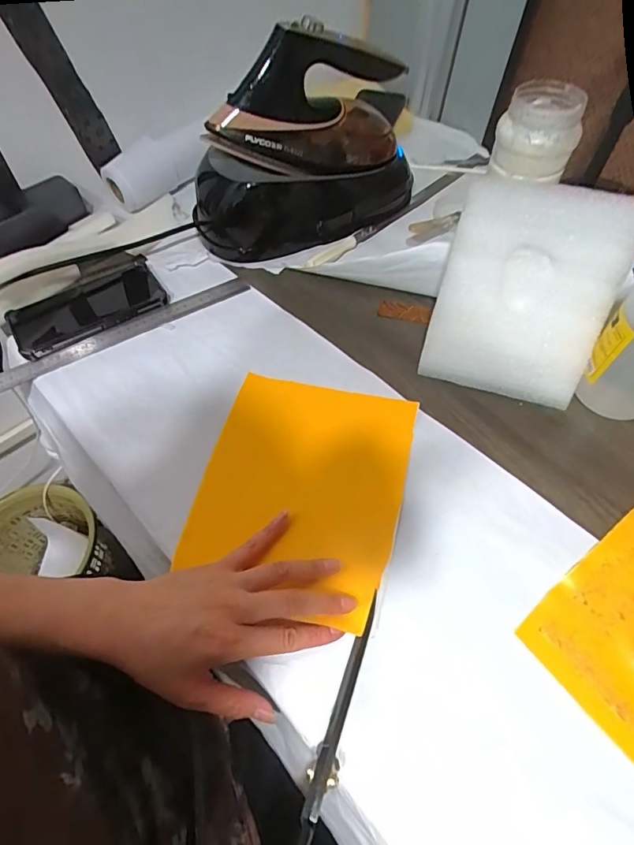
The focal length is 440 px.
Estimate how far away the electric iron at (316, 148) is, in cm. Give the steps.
Edges: (304, 16), (304, 251)
True span parallel to the image plane ≈ 27.8 cm
Apparent span = 251 - 16 = 235 px
Depth = focal length × true span / apparent span = 440 × 27.8 / 235 = 52.1 cm
